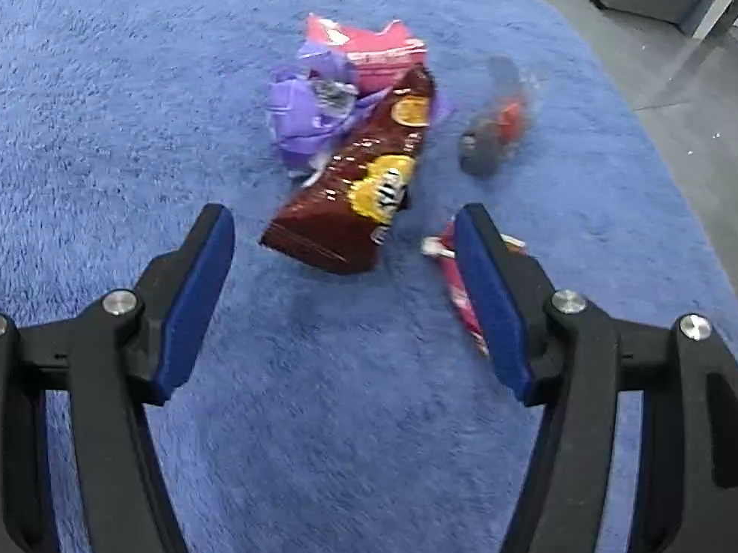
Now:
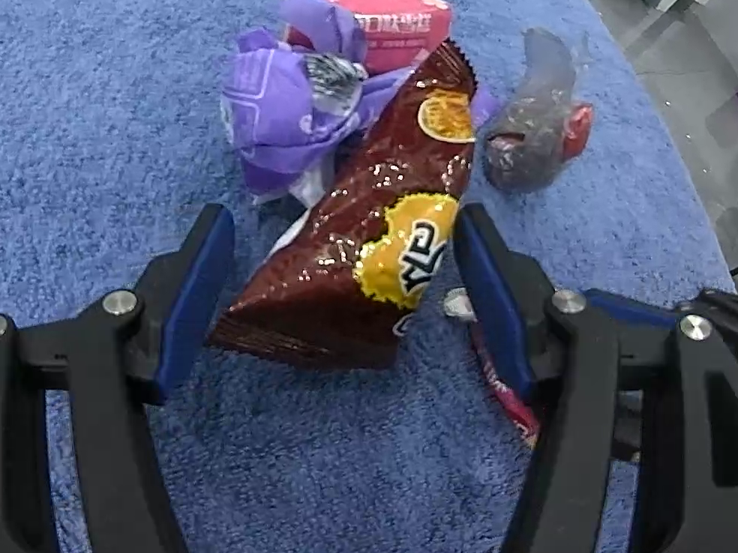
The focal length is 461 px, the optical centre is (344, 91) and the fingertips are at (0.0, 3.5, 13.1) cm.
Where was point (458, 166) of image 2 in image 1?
[416, 140]
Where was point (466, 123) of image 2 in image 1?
[423, 114]
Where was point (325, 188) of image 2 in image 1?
[329, 154]
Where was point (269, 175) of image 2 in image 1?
[297, 156]
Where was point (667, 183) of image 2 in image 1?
[644, 179]
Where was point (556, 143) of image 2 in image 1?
[495, 129]
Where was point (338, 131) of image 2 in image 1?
[339, 127]
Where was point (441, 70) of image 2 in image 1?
[412, 83]
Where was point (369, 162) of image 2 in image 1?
[358, 139]
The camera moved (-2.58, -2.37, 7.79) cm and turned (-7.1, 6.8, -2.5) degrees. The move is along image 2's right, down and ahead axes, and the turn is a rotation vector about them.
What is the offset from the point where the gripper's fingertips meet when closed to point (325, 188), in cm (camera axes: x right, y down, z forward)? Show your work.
Match in image 1: (329, 154)
Lens distortion: small
Corrected for the turn = (329, 154) rotated by (7.1, -6.8, 2.5) degrees = (273, 95)
Parallax in y = 95 - 188 = -93 px
Pixels from centre = 95 - 91 = 4 px
Depth = (focal length * move down - pixels from centre * move ahead) / parallax = (461 * (-2.37) - 4 * 7.79) / (-93) = (-1092.57 - 31.16) / (-93) = -1123.73 / (-93) = 12.1 cm
Right of the camera = (x - centre x) * depth / focal length = (325 - 344) * 12.1 / 461 = -0.5 cm
Down from the camera = (y - centre y) * depth / focal length = (188 - 91) * 12.1 / 461 = 2.5 cm
Offset = (right, down, depth) - fingertips = (-0.5, 2.5, 12.1) - (0.0, 3.5, 13.1) = (-0.5, -1.0, -1.0) cm
Would closing now pinch that exact spot? maybe
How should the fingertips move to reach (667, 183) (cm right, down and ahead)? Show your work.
Match in image 1: (644, 179)
Lens distortion: too large to triangulate
Depth by eye ≈ 25.3 cm
Right of the camera ≈ 21.9 cm
Down from the camera ≈ 6.3 cm
Offset = (right, down, depth) - fingertips = (21.9, 6.3, 25.3) - (0.0, 3.5, 13.1) = (21.9, 2.8, 12.2) cm
Would closing now pinch that exact spot? no
